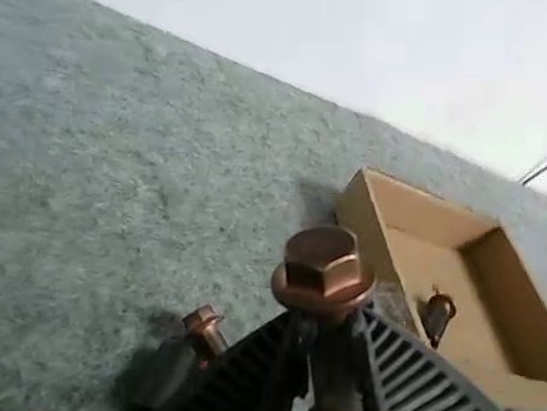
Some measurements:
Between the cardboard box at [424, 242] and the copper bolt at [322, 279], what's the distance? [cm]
I get 34.7 cm.

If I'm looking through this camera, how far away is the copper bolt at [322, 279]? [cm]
It's roughly 10.8 cm from the lens.

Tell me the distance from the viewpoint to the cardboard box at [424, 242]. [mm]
It's 448 mm away.

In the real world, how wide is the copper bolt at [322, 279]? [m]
Close to 0.019 m.

